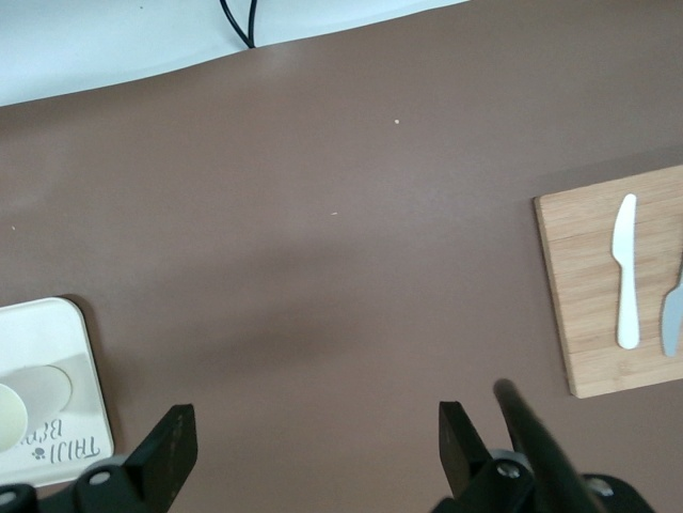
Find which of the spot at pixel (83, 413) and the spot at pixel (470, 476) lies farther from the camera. spot at pixel (83, 413)
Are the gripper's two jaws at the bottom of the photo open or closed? The gripper's jaws are open, with a wide gap between them.
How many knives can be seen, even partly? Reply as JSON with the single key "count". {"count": 2}
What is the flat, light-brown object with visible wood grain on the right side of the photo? It is a wooden board, like a cutting board.
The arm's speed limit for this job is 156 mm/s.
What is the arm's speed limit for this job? 156 mm/s
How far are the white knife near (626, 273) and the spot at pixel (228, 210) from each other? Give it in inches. 18.0
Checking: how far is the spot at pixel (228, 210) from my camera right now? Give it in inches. 19.0
